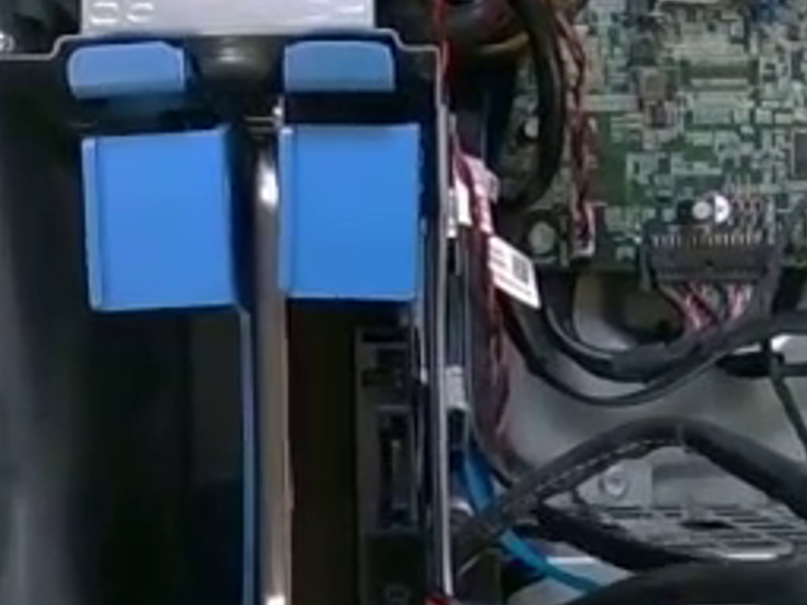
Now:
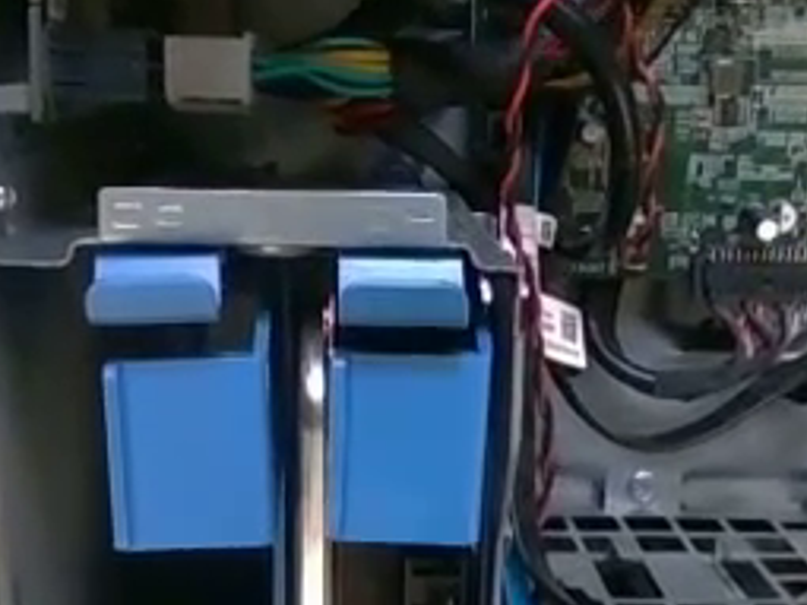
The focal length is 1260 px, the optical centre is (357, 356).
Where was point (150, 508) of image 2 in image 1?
[121, 268]
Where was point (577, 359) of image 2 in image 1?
[529, 299]
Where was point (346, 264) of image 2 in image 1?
[291, 49]
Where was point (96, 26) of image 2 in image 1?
out of view
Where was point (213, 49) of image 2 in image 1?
out of view
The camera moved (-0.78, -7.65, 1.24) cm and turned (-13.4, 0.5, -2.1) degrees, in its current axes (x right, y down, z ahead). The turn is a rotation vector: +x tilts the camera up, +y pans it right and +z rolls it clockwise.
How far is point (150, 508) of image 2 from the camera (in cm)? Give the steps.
In image 1: (121, 268)
Lens distortion: small
With the camera's turn undone = (121, 268) rotated by (13.4, -0.5, 2.1) degrees = (107, -49)
Shift in y = -49 - 508 = -557 px
Pixels from centre = -49 - 356 = -405 px
Depth = (focal length * move down - pixels from centre * move ahead) / shift = (1260 * (-7.65) - (-405) * 1.24) / (-557) = (-9639 - (-502.2)) / (-557) = -9136.8 / (-557) = 16.4 cm
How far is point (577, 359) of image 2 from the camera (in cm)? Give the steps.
In image 1: (529, 299)
Lens distortion: small
With the camera's turn undone = (529, 299) rotated by (13.4, -0.5, 2.1) degrees = (532, 2)
Shift in y = 2 - 359 = -357 px
Pixels from centre = 2 - 356 = -354 px
Depth = (focal length * move down - pixels from centre * move ahead) / shift = (1260 * (-7.65) - (-354) * 1.24) / (-357) = (-9639 - (-438.96)) / (-357) = -9200.04 / (-357) = 25.8 cm
